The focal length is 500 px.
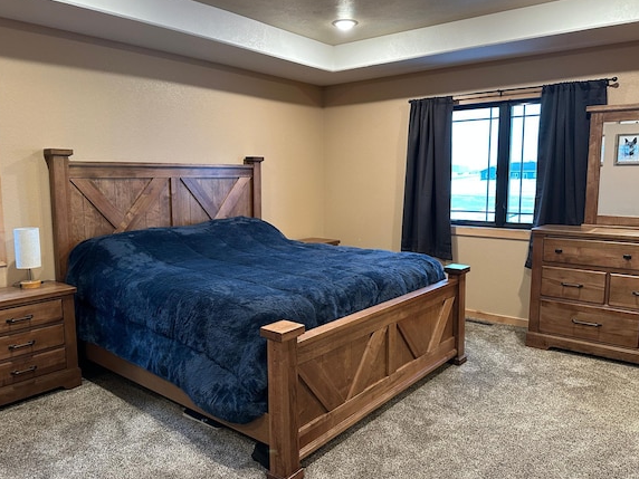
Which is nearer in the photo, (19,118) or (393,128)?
(19,118)

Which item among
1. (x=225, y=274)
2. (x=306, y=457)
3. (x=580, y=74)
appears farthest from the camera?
(x=580, y=74)

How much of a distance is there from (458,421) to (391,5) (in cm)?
286

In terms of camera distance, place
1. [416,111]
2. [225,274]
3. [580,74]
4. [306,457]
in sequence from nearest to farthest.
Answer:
[306,457], [225,274], [580,74], [416,111]

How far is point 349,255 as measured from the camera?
3721mm

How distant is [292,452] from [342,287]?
92cm

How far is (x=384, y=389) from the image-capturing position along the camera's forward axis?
290cm

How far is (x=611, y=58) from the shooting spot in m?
3.98

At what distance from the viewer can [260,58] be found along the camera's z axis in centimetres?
430

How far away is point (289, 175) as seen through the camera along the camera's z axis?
213 inches

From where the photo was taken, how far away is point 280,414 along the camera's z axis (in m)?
2.17

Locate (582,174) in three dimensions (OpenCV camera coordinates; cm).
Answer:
(215, -53, 412)

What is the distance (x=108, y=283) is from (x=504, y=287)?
11.2 feet

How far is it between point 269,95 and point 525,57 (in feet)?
7.87

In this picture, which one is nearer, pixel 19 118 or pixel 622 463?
pixel 622 463

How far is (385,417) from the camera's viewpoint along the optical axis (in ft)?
9.35

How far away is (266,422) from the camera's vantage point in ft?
7.39

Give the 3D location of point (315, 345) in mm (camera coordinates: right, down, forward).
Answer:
(-19, 499, 2361)

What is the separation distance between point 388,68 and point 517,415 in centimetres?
325

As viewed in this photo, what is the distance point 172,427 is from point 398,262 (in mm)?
1732

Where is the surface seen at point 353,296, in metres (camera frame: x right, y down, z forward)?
(0.19, 0.31, 2.78)

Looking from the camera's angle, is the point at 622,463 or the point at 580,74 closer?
the point at 622,463

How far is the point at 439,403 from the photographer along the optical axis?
9.88ft
